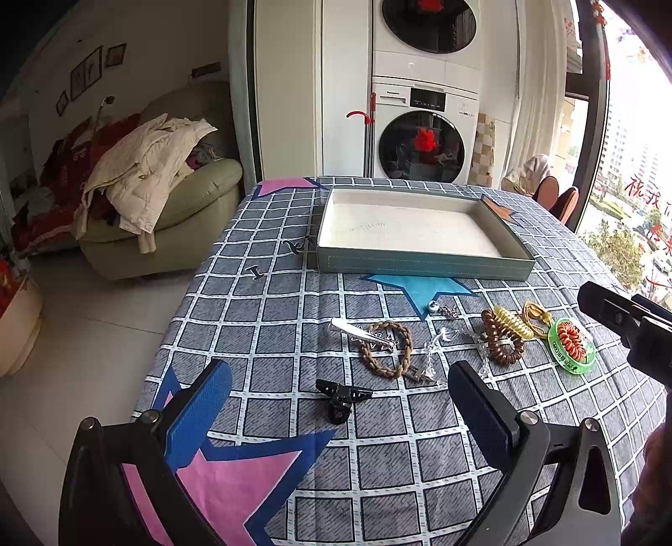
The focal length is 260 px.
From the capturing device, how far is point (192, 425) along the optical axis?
7.0cm

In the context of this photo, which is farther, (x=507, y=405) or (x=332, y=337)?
(x=332, y=337)

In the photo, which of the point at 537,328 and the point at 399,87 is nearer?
the point at 537,328

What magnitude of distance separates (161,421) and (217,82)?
1.61 meters

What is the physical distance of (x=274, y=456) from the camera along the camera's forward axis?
0.503 ft

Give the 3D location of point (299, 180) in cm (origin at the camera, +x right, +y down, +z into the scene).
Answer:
(-9.4, -25.3, 57.4)

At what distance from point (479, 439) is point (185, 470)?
197mm

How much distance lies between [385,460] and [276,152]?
3.966 feet

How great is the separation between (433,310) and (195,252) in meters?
1.03

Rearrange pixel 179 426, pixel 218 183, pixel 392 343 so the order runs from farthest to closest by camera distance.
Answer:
pixel 218 183 → pixel 392 343 → pixel 179 426

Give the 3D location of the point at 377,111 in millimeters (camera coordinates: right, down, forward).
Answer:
(204, -922, 1119)

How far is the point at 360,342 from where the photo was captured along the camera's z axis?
0.23 m

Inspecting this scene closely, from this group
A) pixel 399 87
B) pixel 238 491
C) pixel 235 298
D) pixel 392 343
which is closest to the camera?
pixel 238 491

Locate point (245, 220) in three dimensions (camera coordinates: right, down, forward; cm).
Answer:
(-16.4, -11.8, 42.6)

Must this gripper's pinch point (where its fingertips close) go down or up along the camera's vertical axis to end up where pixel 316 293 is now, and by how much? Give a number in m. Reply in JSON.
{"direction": "up", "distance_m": 0.028}

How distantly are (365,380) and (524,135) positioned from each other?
152.2 cm

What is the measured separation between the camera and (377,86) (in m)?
1.03

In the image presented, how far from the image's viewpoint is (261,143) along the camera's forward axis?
1.02 meters

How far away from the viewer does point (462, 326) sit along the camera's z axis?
0.24 m

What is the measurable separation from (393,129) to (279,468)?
4.762 feet

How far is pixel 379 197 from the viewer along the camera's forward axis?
0.45 meters

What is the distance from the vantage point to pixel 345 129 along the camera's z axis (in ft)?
4.06

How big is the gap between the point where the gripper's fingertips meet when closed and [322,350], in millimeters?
98

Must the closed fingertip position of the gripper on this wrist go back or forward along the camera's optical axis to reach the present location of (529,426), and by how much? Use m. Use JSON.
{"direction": "back", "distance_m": 0.074}

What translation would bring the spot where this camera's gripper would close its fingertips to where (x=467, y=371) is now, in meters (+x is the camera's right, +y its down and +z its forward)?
(0.052, -0.001, -0.039)

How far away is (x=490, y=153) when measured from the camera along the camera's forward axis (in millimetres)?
1237

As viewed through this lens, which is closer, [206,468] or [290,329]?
[206,468]
